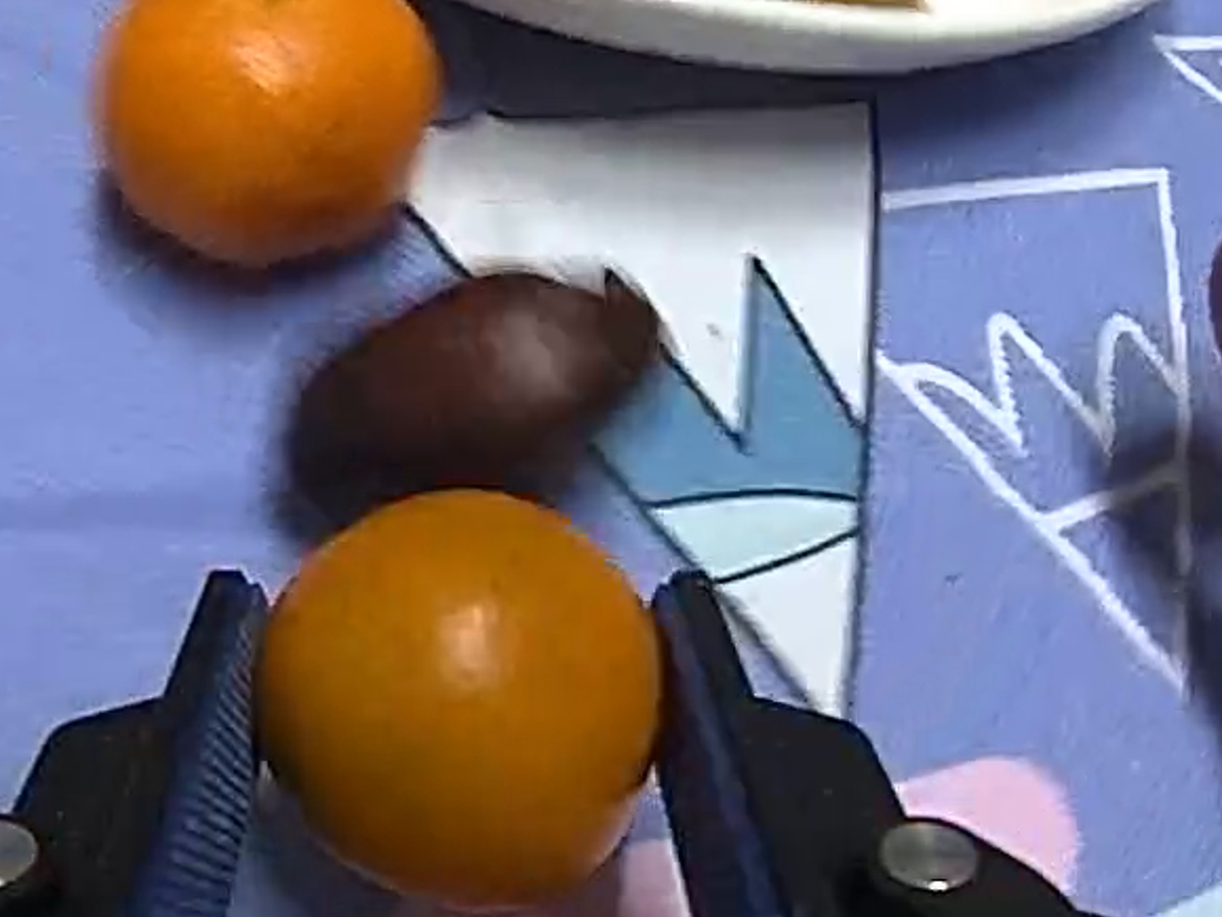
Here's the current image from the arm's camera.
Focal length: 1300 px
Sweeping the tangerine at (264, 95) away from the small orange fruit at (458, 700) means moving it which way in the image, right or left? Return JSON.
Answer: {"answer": "left"}
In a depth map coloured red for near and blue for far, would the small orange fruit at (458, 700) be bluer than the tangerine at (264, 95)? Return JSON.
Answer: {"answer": "no"}
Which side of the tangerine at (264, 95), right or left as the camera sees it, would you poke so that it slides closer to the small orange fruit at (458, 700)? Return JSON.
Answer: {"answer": "left"}
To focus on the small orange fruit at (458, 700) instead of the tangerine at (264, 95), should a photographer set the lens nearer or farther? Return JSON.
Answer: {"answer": "nearer"}
